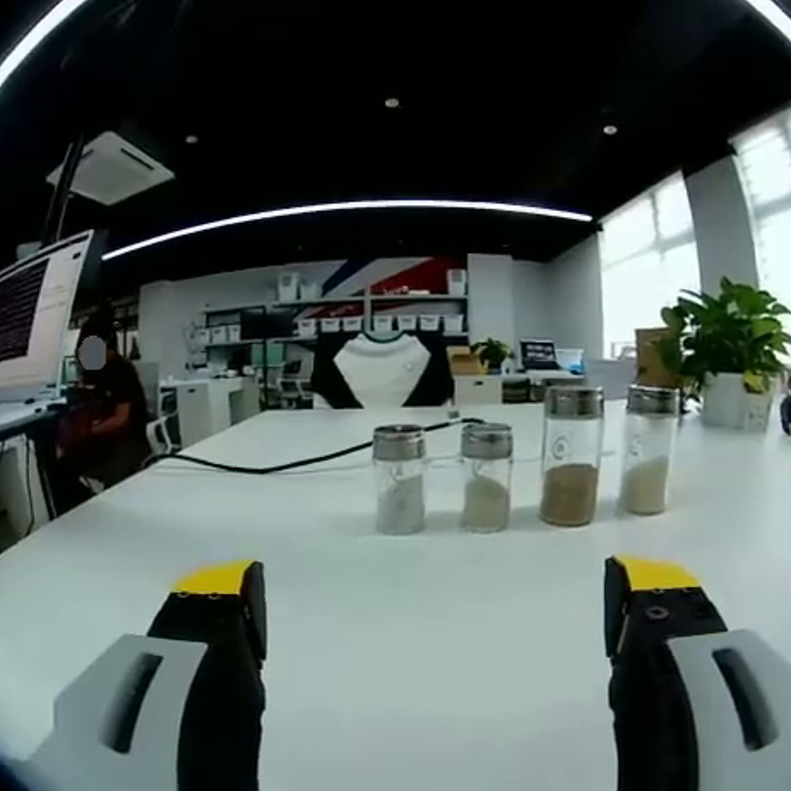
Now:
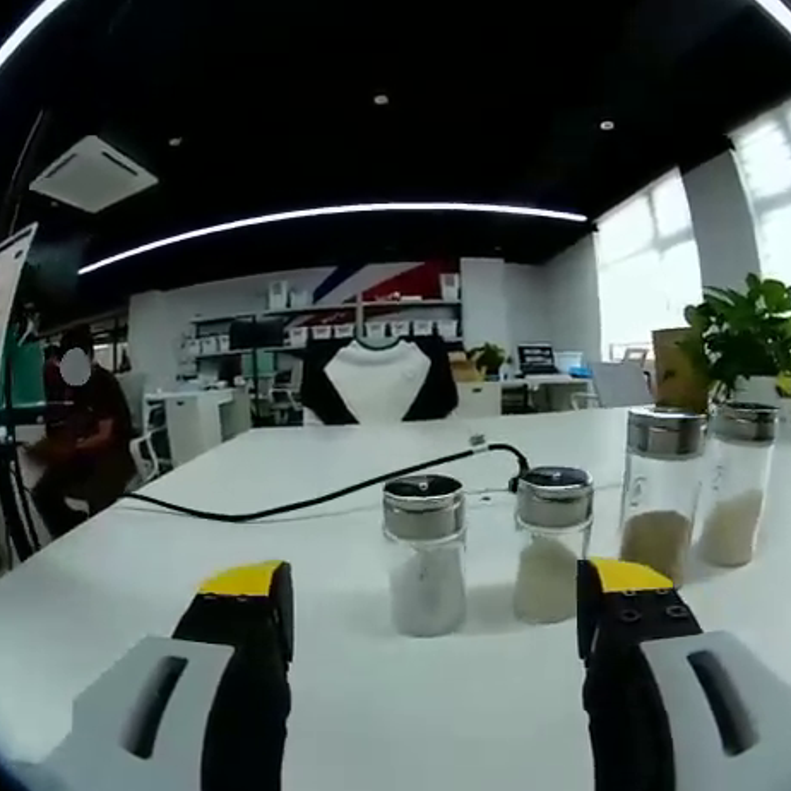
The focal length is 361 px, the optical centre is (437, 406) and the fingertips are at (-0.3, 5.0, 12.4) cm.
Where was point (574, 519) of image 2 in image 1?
[500, 456]
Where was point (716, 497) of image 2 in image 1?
[635, 460]
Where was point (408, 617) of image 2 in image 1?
[386, 521]
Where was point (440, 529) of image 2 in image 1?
[410, 455]
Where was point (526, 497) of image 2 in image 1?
[466, 438]
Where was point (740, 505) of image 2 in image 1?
[652, 466]
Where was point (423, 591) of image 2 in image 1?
[396, 500]
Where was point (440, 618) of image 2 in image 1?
[408, 522]
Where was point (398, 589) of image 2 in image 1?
[381, 505]
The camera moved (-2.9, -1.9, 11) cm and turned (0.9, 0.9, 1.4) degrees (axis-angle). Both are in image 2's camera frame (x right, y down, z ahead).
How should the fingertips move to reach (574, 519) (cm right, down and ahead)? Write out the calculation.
Match in image 1: (500, 456)
Lens distortion: too large to triangulate
Estimated depth ≈ 18.2 cm
Right of the camera ≈ 7.6 cm
Down from the camera ≈ 6.2 cm
Offset = (right, down, depth) - fingertips = (7.6, 6.2, 18.2) - (-0.3, 5.0, 12.4) = (7.9, 1.2, 5.8) cm
Between the fingers? no
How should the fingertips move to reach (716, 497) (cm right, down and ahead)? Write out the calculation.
Match in image 1: (635, 460)
Lens distortion: too large to triangulate
Estimated depth ≈ 20.8 cm
Right of the camera ≈ 21.3 cm
Down from the camera ≈ 6.9 cm
Offset = (right, down, depth) - fingertips = (21.3, 6.9, 20.8) - (-0.3, 5.0, 12.4) = (21.6, 1.9, 8.4) cm
Between the fingers? no
